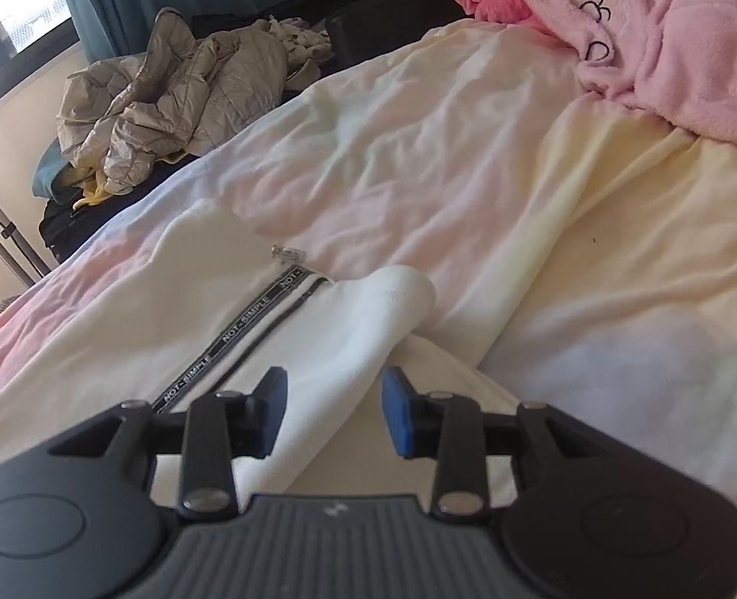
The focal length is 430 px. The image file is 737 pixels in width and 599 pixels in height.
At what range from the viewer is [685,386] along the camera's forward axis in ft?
0.568

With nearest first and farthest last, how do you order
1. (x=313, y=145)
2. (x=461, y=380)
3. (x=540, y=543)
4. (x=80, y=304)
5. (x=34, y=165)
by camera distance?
(x=540, y=543)
(x=461, y=380)
(x=80, y=304)
(x=313, y=145)
(x=34, y=165)

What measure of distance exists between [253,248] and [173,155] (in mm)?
749

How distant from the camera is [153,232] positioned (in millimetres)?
359

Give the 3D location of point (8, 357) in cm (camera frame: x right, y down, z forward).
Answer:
(-33.3, 6.1, 29.5)

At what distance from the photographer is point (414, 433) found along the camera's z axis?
9.6 centimetres

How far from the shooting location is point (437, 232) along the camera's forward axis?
287mm

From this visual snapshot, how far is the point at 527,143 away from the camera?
32.1 centimetres

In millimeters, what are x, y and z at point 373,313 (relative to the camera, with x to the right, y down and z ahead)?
(3, 7, 214)

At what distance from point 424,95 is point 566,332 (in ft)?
0.942

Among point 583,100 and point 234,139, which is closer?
point 583,100

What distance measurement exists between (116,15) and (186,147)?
0.613 metres

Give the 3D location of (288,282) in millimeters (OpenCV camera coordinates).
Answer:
(-53, -11, 280)

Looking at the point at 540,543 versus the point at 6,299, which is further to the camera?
the point at 6,299

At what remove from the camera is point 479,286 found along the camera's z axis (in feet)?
0.801

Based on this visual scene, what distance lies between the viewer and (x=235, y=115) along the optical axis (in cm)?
87.1

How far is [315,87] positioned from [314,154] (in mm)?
145

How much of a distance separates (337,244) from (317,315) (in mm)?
69

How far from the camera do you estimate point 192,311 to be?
0.276 metres

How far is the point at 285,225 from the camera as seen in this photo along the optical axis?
334 mm

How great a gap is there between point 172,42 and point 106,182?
37.8 cm

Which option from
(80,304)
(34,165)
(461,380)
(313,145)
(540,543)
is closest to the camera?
(540,543)

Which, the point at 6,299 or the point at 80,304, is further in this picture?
the point at 6,299
